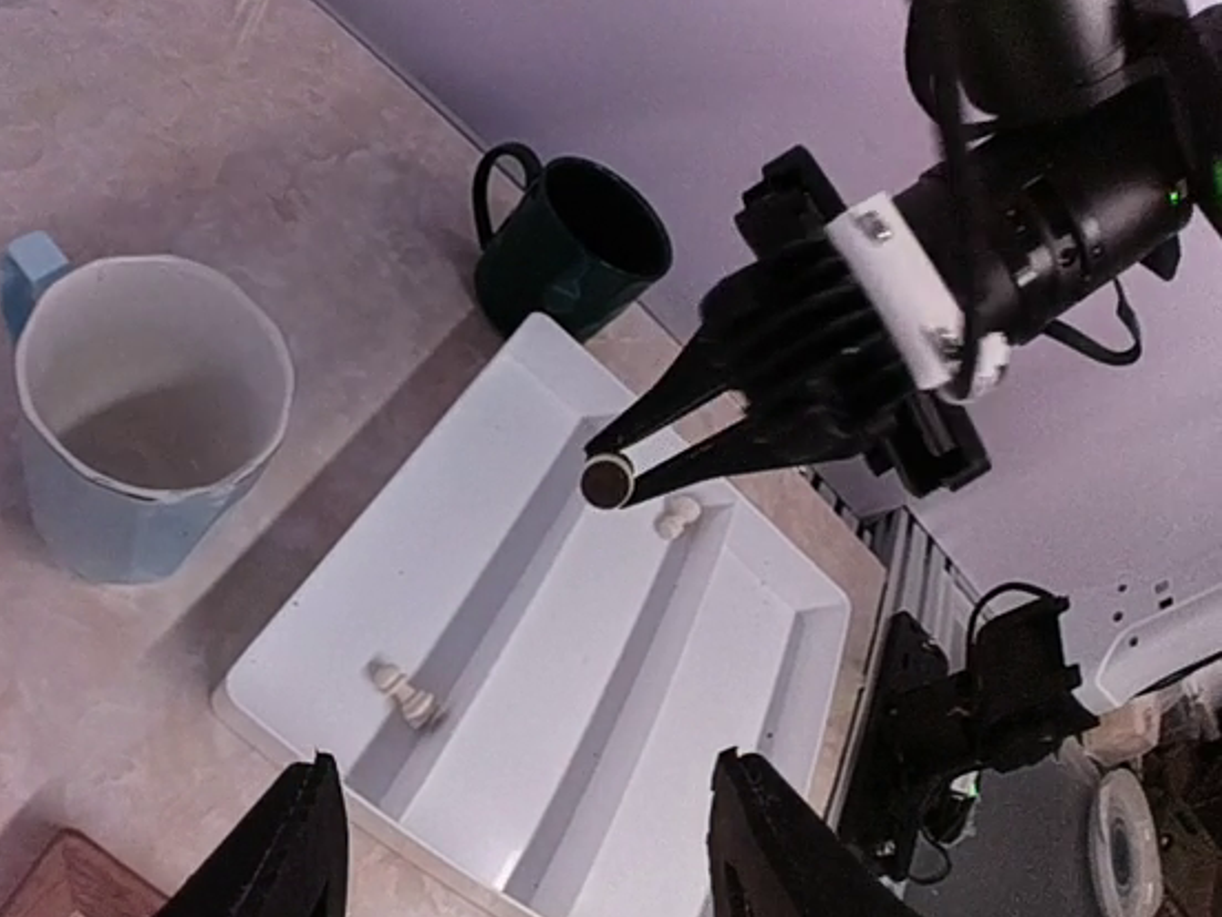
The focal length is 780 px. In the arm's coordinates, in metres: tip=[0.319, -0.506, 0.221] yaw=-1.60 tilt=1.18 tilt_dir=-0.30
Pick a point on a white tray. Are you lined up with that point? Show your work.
White tray: pixel (598, 656)
Spot straight below the gripper: (215, 852)
Offset right in the picture: about 0.172 m
Offset up in the picture: about 0.108 m
Picture right, in the arm's axes = (cos(yaw), sin(yaw)) = (cos(-1.60), sin(-1.60)) = (-0.029, -1.000)
Picture up, in the arm's axes = (-sin(yaw), cos(yaw)) = (1.000, -0.029)
Move = offset right * picture right + offset up * picture up = 0.172 * (-0.029, -1.000) + 0.108 * (1.000, -0.029) = (0.103, -0.175) m
Target = tip + move = (0.319, -0.506) + (0.103, -0.175) = (0.422, -0.681) m
Length of the move = sqrt(0.103^2 + (-0.175)^2) = 0.203 m
Lined up (within 0.02 m)? 0.203 >= 0.02, so no
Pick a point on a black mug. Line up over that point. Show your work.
Black mug: pixel (574, 253)
Spot straight below the gripper: (215, 852)
Offset right in the picture: about 0.115 m
Offset up in the picture: about 0.286 m
Picture right, in the arm's axes = (cos(yaw), sin(yaw)) = (cos(-1.60), sin(-1.60)) = (-0.029, -1.000)
Picture up, in the arm's axes = (-sin(yaw), cos(yaw)) = (1.000, -0.029)
Move = offset right * picture right + offset up * picture up = 0.115 * (-0.029, -1.000) + 0.286 * (1.000, -0.029) = (0.283, -0.123) m
Target = tip + move = (0.319, -0.506) + (0.283, -0.123) = (0.602, -0.629) m
Length of the move = sqrt(0.283^2 + (-0.123)^2) = 0.309 m
Lined up before the move (within 0.02 m)? 0.309 >= 0.02, so no
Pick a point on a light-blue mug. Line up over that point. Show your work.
Light-blue mug: pixel (156, 384)
Spot straight below the gripper: (215, 852)
Offset right in the picture: about -0.059 m
Offset up in the picture: about 0.153 m
Picture right, in the arm's axes = (cos(yaw), sin(yaw)) = (cos(-1.60), sin(-1.60)) = (-0.029, -1.000)
Picture up, in the arm's axes = (-sin(yaw), cos(yaw)) = (1.000, -0.029)
Move = offset right * picture right + offset up * picture up = -0.059 * (-0.029, -1.000) + 0.153 * (1.000, -0.029) = (0.155, 0.055) m
Target = tip + move = (0.319, -0.506) + (0.155, 0.055) = (0.474, -0.451) m
Length of the move = sqrt(0.155^2 + 0.055^2) = 0.164 m
Lined up before the move (within 0.02 m)? 0.164 >= 0.02, so no
